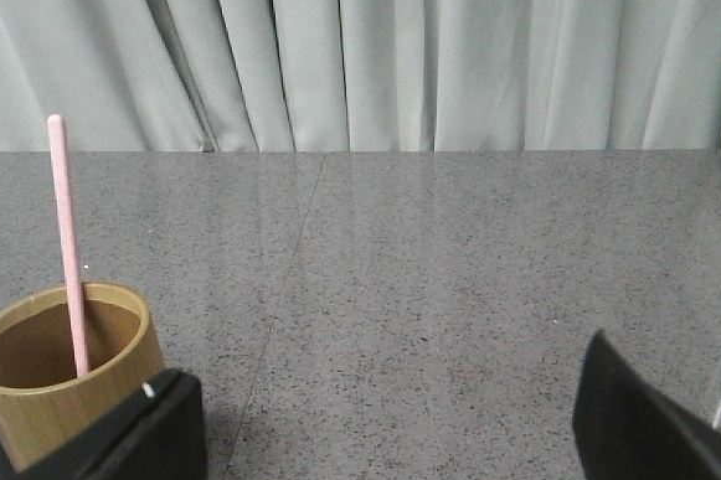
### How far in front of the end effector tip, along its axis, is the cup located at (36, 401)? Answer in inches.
4.8

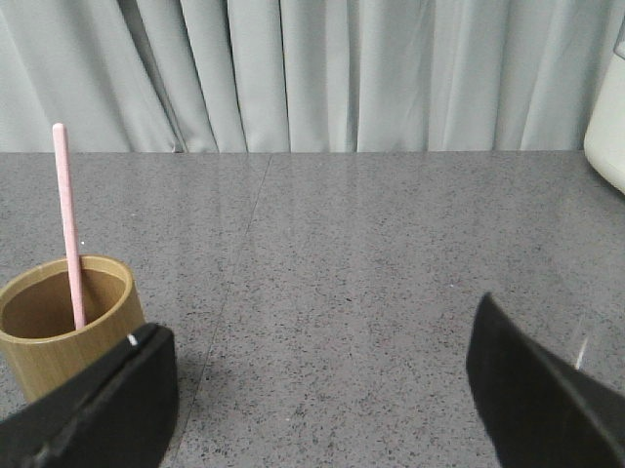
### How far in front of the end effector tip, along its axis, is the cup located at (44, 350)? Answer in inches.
4.9

